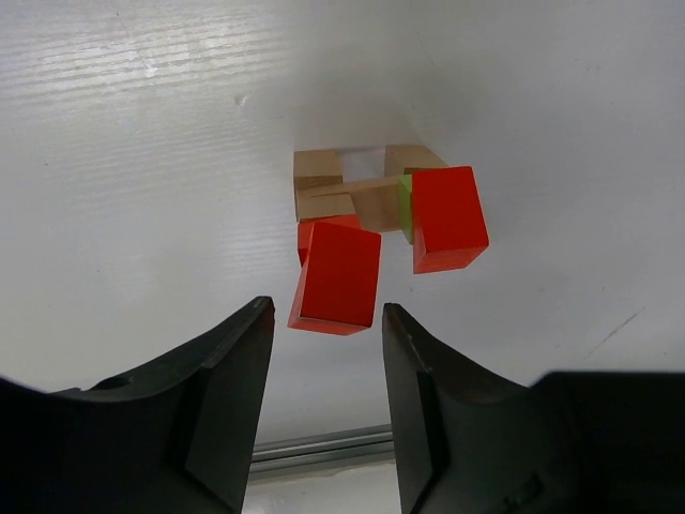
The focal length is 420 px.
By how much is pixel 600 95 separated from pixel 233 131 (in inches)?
8.61

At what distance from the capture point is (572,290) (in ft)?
1.038

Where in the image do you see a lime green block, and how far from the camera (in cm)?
(406,209), 18.6 cm

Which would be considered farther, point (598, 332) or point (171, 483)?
point (598, 332)

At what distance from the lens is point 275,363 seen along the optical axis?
323mm

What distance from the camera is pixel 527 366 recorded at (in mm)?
350

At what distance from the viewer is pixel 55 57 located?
0.702ft

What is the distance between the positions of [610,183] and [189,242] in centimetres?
27.9

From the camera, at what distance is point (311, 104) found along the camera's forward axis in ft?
0.778

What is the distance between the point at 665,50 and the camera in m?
0.241

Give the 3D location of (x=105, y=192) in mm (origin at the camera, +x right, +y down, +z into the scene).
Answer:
(-141, -41, 249)

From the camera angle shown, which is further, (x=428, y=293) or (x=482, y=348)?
(x=482, y=348)

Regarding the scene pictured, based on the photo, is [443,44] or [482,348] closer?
[443,44]

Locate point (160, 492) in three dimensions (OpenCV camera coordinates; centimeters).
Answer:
(-3.0, 3.8, 6.8)

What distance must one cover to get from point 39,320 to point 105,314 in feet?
0.147

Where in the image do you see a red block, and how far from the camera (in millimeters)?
(448, 217), 165 millimeters

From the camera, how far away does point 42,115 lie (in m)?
0.226

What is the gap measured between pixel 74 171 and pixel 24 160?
1.03 inches

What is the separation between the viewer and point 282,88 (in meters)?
0.231
